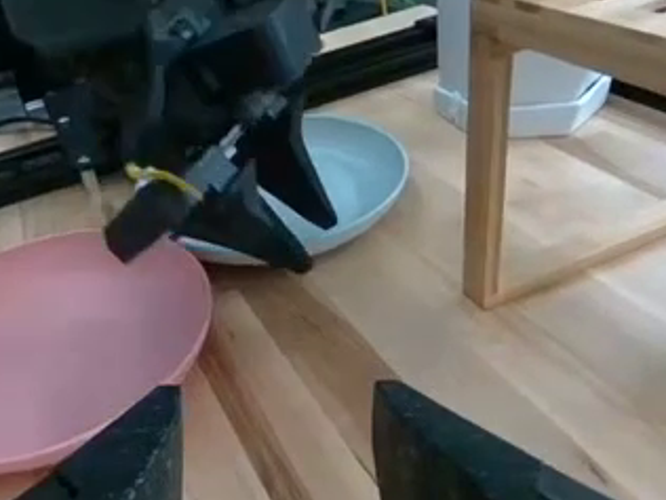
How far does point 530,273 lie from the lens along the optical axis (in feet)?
1.370

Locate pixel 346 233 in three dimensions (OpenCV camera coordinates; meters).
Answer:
(0.006, -0.010, 0.434)

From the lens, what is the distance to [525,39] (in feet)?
0.984

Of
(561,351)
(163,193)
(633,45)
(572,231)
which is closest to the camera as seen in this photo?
(633,45)

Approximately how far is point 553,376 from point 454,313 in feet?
0.213

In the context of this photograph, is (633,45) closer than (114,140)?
Yes

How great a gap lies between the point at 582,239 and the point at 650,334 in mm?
85

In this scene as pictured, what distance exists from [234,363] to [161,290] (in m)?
0.076

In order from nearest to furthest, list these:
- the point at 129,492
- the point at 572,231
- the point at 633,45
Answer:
the point at 129,492 → the point at 633,45 → the point at 572,231

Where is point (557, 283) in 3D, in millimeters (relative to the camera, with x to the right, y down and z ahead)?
(124, 20, 412)

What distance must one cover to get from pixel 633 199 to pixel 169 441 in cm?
44.9

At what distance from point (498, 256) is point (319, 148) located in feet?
0.705

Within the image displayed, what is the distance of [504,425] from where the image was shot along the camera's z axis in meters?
0.328

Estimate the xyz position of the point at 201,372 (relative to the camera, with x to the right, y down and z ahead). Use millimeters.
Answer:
(-73, 67, 367)

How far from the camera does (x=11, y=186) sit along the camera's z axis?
551 millimetres

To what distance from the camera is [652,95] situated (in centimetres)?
59.9

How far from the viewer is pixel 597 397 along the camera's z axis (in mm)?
339

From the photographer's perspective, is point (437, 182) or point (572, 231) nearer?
point (572, 231)

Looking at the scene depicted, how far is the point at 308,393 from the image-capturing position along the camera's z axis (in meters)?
0.350

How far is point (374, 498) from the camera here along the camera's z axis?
0.297 metres

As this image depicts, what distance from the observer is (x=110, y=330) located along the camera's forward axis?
403 mm

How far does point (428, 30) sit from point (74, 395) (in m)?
0.540

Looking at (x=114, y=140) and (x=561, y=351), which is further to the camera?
(x=114, y=140)
